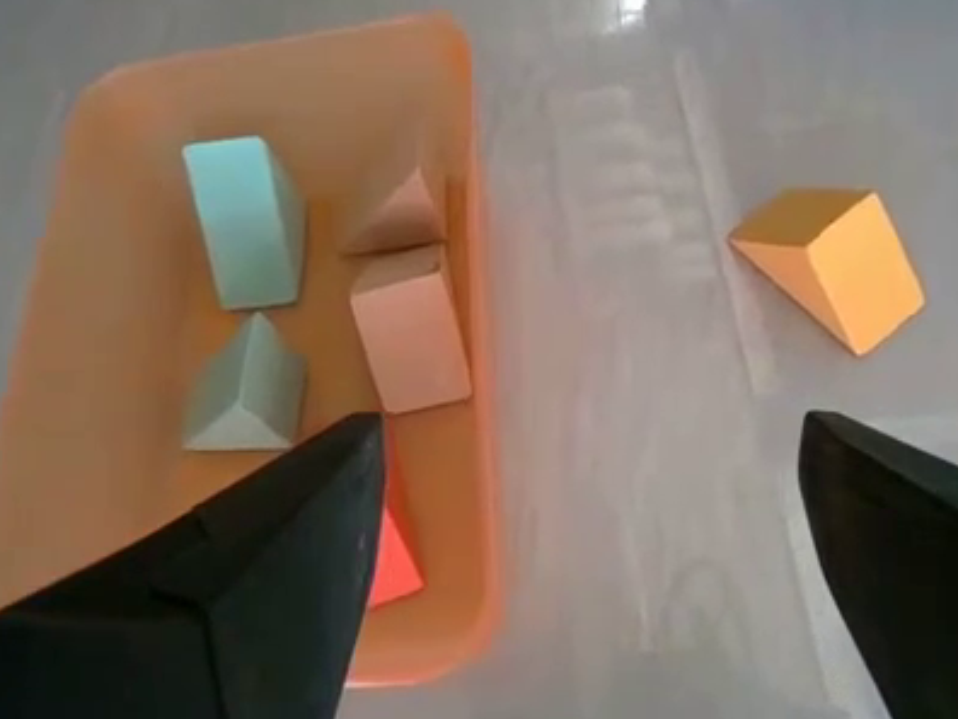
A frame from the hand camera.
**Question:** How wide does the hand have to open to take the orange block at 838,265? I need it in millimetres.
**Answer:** ~39 mm.

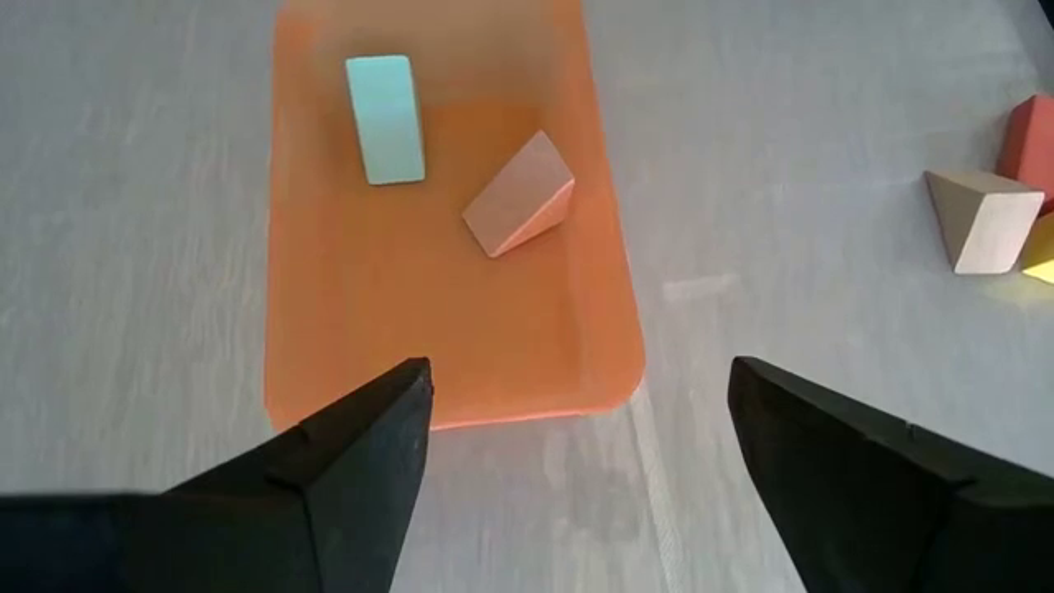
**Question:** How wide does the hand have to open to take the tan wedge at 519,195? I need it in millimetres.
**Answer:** ~34 mm.

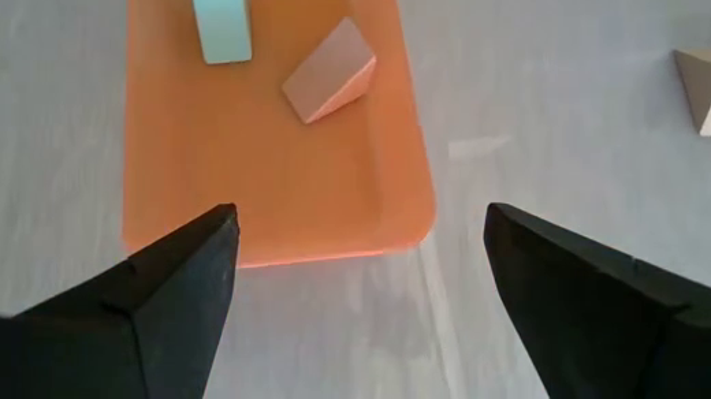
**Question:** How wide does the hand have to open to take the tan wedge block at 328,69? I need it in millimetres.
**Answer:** ~37 mm.

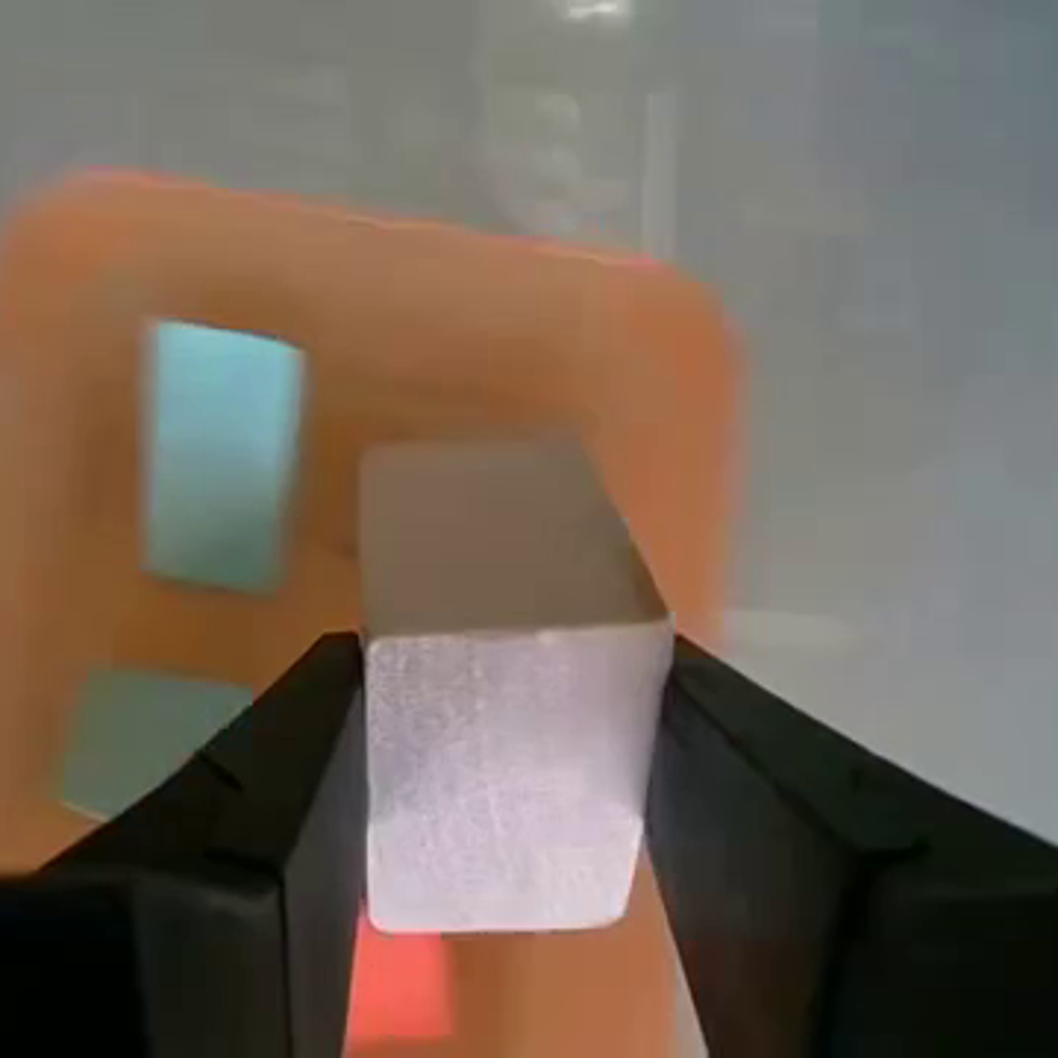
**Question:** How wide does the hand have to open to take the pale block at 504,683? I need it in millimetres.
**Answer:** ~29 mm.

